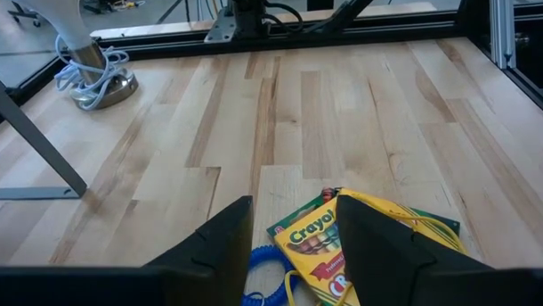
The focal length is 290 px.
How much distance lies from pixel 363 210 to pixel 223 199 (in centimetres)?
20.7

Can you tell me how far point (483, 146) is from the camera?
0.297 metres

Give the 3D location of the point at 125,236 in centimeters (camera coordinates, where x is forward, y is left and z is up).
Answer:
(26.1, 13.4, -7.7)

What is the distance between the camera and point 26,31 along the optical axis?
332.4 centimetres

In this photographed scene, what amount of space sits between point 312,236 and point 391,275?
15.5 cm

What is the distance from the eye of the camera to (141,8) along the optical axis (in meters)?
3.591

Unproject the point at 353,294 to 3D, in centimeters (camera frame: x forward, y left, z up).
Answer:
(18.6, -5.3, -9.2)

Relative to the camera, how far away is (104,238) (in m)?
0.262

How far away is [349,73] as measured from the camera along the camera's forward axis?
0.430 meters

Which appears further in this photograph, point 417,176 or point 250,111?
point 250,111

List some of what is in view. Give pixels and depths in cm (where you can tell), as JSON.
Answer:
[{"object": "crayon box", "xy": [326, 243], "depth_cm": 21.4}, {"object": "blue rubber band", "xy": [267, 272]}]

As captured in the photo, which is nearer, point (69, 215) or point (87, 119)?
point (69, 215)

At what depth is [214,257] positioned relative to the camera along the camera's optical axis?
0.200ft

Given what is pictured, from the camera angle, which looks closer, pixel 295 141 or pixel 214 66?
pixel 295 141

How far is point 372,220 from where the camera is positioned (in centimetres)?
8.3

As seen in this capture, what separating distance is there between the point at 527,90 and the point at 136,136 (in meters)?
0.498

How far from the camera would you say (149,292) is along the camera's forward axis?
35 millimetres

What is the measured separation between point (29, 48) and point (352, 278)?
397.6cm
